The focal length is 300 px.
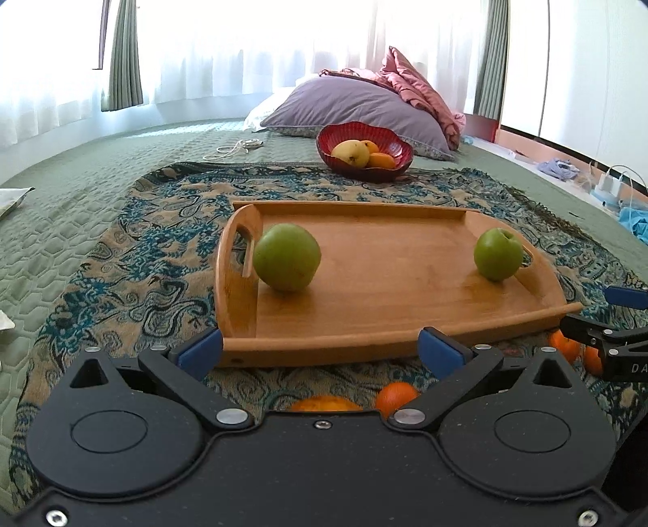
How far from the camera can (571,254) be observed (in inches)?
14.99

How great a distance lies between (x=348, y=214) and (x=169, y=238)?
0.242m

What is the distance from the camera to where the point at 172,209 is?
0.418 metres

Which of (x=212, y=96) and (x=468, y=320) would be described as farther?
(x=212, y=96)

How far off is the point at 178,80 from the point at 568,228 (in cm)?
185.8

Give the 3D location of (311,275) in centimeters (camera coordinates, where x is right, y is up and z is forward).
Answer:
(-1.0, -1.7, 25.5)

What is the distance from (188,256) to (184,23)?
1664mm

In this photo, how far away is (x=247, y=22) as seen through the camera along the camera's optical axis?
1.250 m

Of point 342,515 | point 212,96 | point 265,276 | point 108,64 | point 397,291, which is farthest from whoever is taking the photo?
point 212,96

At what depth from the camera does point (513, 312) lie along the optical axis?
0.259 m

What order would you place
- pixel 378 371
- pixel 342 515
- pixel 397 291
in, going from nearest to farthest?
1. pixel 342 515
2. pixel 378 371
3. pixel 397 291

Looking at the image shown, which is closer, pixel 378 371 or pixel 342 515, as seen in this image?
pixel 342 515

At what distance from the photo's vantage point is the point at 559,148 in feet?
3.583

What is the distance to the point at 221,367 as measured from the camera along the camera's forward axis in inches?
7.74

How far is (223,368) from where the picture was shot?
0.197 m

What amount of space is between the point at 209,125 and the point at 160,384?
1519mm

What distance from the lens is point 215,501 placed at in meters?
0.035

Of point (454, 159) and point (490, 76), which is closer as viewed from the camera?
point (454, 159)

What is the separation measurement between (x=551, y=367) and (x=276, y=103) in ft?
4.079

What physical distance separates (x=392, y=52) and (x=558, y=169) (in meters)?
0.886

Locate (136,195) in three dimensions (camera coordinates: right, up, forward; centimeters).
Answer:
(-32.9, 10.7, 45.5)

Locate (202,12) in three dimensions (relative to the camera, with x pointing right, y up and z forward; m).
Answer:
(-0.663, 1.339, 1.159)

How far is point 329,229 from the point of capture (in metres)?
0.379
